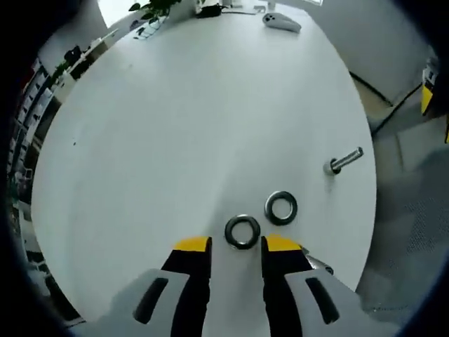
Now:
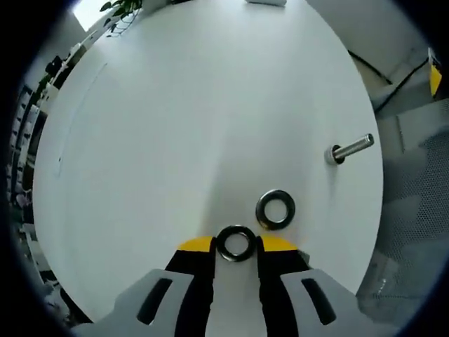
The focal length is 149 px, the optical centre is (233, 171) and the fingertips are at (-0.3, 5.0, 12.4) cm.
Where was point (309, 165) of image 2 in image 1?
[310, 173]
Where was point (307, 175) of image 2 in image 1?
[308, 182]
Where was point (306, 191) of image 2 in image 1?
[306, 196]
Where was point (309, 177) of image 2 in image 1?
[309, 184]
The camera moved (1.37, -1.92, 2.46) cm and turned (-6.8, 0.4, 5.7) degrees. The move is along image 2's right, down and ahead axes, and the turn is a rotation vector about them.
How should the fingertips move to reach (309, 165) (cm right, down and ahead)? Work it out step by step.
Same point in image 1: (310, 173)
Lens distortion: small
Without the rotation = (310, 173) rotated by (6.8, -0.4, -5.7) degrees = (308, 148)
Disparity in y = 148 - 165 = -17 px
Pixels from centre = 148 - 171 = -23 px
Depth = (focal length * move down - pixels from centre * move ahead) / disparity = (149 * (-1.92) - (-23) * 2.46) / (-17) = (-286.08 - (-56.58)) / (-17) = -229.5 / (-17) = 13.5 cm
Right of the camera ~ 7.6 cm
Down from the camera ~ -0.6 cm
Offset = (right, down, depth) - fingertips = (7.6, -0.6, 13.5) - (-0.3, 5.0, 12.4) = (7.9, -5.6, 1.1) cm
Would closing now pinch that exact spot? no
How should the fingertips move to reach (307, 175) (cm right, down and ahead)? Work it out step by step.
Same point in image 1: (308, 182)
Lens distortion: small
Without the rotation = (308, 182) rotated by (6.8, -0.4, -5.7) degrees = (307, 157)
Disparity in y = 157 - 175 = -18 px
Pixels from centre = 157 - 171 = -14 px
Depth = (focal length * move down - pixels from centre * move ahead) / disparity = (149 * (-1.92) - (-14) * 2.46) / (-18) = (-286.08 - (-34.44)) / (-18) = -251.64 / (-18) = 14.0 cm
Right of the camera ~ 7.7 cm
Down from the camera ~ 0.5 cm
Offset = (right, down, depth) - fingertips = (7.7, 0.5, 14.0) - (-0.3, 5.0, 12.4) = (8.0, -4.5, 1.6) cm
Would closing now pinch that exact spot? no
